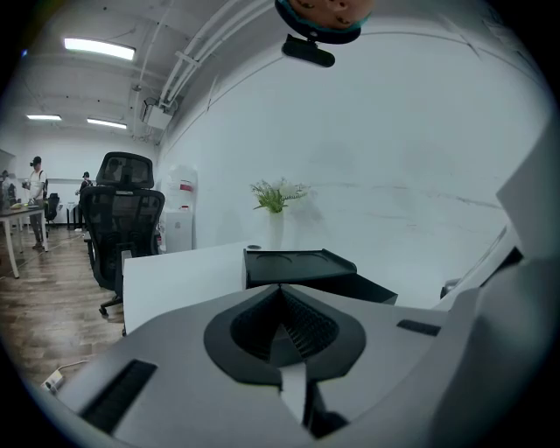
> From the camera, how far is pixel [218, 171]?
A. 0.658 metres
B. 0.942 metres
B
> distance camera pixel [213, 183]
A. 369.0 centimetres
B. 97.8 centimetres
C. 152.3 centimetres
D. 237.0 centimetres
B
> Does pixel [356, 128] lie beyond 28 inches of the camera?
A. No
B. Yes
A
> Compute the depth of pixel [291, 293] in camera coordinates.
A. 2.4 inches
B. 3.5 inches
B
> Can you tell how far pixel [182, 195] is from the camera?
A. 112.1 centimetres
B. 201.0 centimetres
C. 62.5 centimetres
A
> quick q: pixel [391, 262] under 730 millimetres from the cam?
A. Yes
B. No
A
